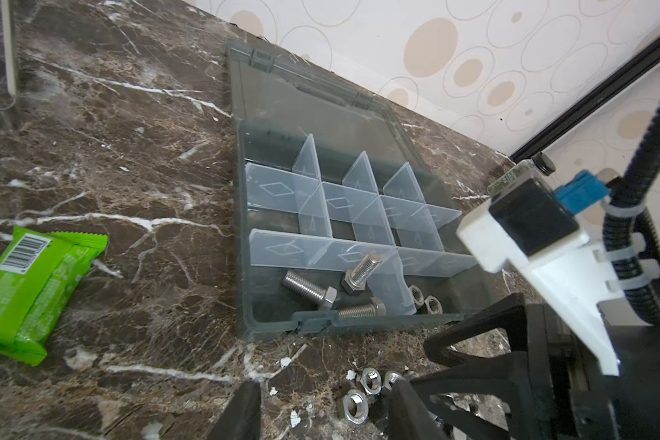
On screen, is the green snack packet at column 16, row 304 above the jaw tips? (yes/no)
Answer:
Yes.
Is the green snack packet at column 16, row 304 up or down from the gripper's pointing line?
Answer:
Down.
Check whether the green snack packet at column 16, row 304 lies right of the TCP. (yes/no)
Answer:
No.
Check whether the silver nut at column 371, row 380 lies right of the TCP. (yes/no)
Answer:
Yes.
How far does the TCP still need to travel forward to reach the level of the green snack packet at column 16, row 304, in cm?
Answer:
7.4 cm.
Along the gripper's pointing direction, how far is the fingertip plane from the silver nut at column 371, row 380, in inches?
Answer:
4.8 in.
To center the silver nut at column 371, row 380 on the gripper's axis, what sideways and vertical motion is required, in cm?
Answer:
Right by 4.7 cm / down by 14.8 cm.
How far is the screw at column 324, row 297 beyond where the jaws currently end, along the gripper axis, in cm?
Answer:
15.1 cm.
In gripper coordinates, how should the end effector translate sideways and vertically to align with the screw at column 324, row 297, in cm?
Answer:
Right by 0.4 cm / down by 8.0 cm.
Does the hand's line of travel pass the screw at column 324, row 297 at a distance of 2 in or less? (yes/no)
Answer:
No.
